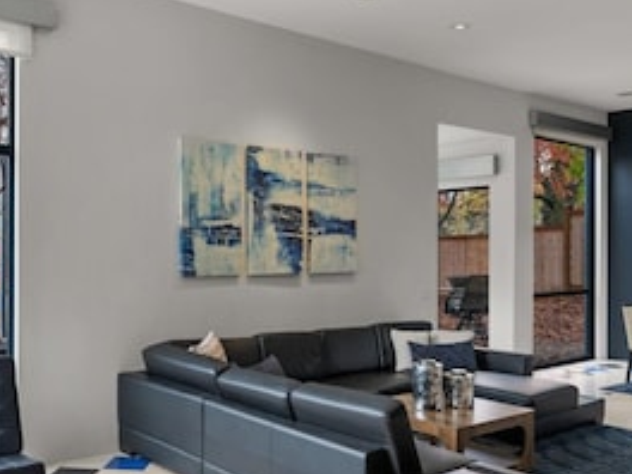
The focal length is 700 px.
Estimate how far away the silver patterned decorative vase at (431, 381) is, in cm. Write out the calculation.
Opposite edges: (427, 358), (429, 411)
True span ≈ 35.5 cm
Span in the image = √((429 − 427)² + (411 − 358)²) = 53 px
Distance from the camera = focal length × true span / span in the image = 700 × 35.5 / 53 = 468.9 cm
